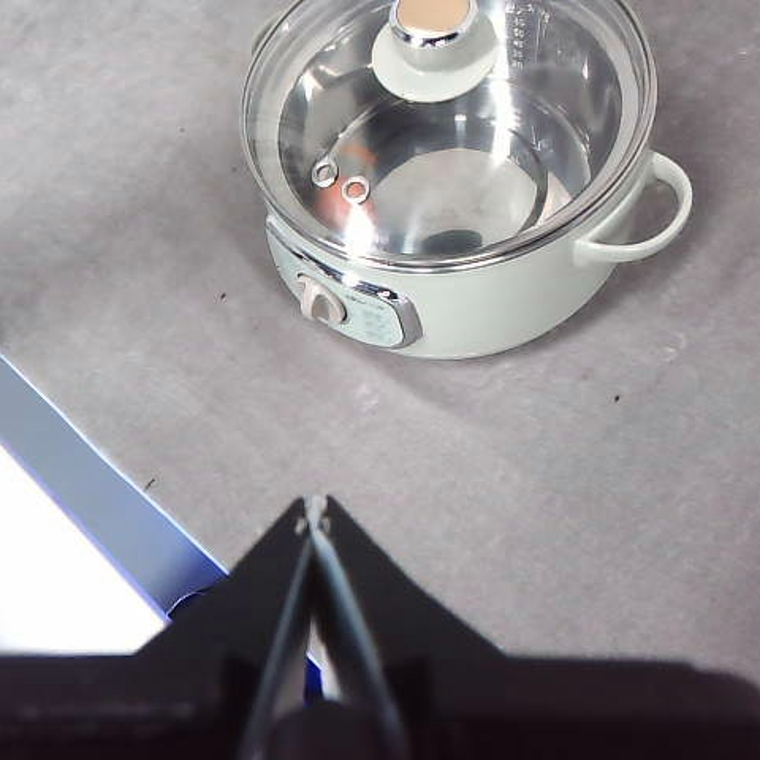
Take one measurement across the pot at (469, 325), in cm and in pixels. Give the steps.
Real size ~ 24.6 cm
Opposite edges: (255, 180), (689, 180)
Apparent size = 689 - 255 = 434 px
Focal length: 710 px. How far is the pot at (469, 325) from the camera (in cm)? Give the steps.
Depth = focal length * real size / apparent size = 710 * 24.6 / 434 = 40.2 cm
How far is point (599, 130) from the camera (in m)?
0.438
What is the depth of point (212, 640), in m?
0.080
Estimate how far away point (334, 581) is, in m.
0.101
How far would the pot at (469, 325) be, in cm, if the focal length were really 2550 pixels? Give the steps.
Depth = focal length * real size / apparent size = 2550 * 24.6 / 434 = 144.5 cm
